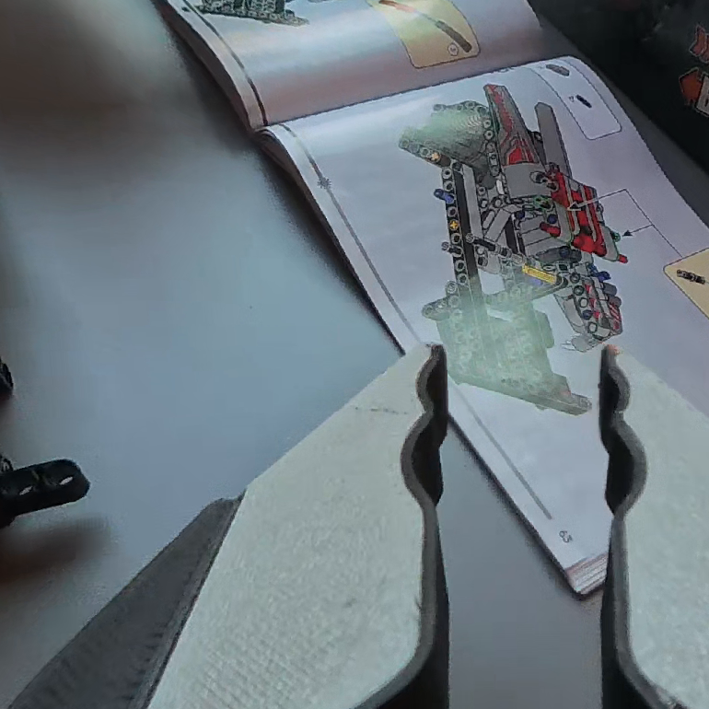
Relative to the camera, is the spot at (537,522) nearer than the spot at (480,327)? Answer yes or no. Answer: Yes.
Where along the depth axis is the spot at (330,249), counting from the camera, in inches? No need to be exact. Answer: 10 in.
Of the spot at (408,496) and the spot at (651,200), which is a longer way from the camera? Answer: The spot at (651,200).
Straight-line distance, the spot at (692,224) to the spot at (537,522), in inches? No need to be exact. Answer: 5 in.
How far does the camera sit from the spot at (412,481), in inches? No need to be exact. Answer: 4 in.
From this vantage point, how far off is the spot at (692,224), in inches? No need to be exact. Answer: 10 in.
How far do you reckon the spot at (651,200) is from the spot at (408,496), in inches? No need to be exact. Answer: 8 in.
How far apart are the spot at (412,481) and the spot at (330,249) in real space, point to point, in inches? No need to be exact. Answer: 6 in.
